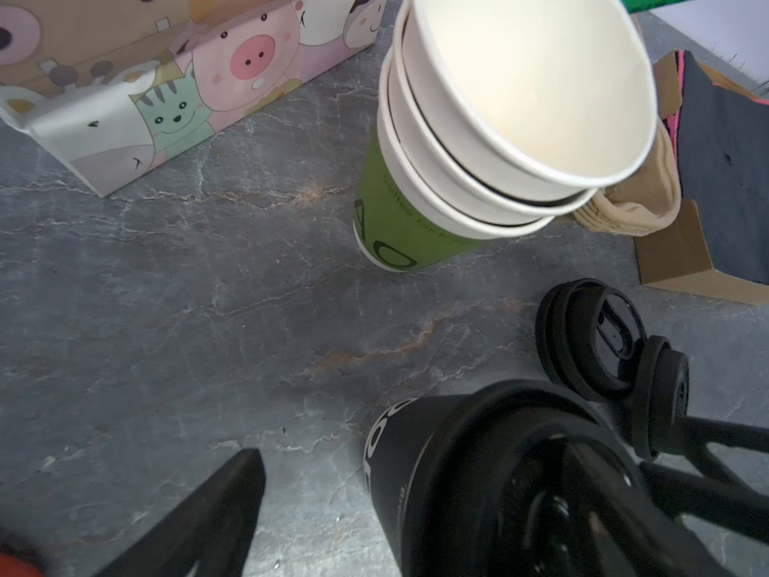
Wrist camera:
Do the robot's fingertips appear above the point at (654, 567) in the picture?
Yes.
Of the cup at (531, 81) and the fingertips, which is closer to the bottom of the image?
The fingertips are closer to the bottom edge than the cup at (531, 81).
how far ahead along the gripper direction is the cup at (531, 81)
0.080 m from the fingertips.
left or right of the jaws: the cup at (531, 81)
Right.
